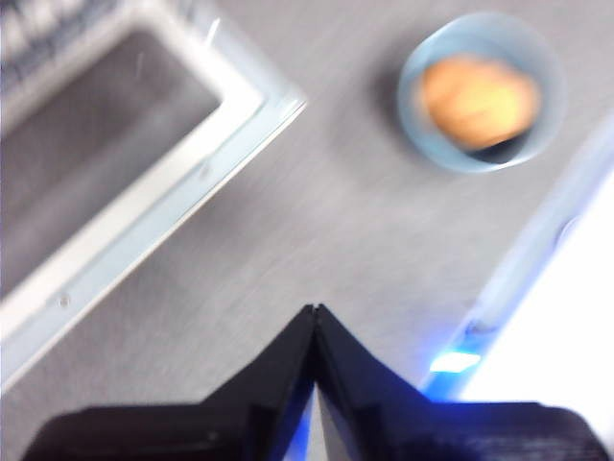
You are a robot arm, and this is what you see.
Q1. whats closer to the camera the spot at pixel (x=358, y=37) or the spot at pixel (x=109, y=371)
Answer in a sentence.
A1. Between the spot at pixel (x=358, y=37) and the spot at pixel (x=109, y=371), the lens is nearest to the spot at pixel (x=109, y=371).

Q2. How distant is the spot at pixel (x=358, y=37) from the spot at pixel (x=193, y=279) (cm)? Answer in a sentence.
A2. The vector from the spot at pixel (x=193, y=279) to the spot at pixel (x=358, y=37) has a length of 25.6 cm.

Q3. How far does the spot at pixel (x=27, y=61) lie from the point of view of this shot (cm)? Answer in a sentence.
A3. The camera depth at the spot at pixel (x=27, y=61) is 31.5 cm.

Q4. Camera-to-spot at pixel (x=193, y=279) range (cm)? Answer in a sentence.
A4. The depth of the spot at pixel (x=193, y=279) is 34.3 cm.

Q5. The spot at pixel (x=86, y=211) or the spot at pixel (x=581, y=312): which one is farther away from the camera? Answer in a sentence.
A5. Of the spot at pixel (x=86, y=211) and the spot at pixel (x=581, y=312), the one with the larger depth is the spot at pixel (x=581, y=312).

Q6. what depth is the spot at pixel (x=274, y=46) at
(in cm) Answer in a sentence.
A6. In this image, the depth of the spot at pixel (x=274, y=46) is roughly 38.0 cm.

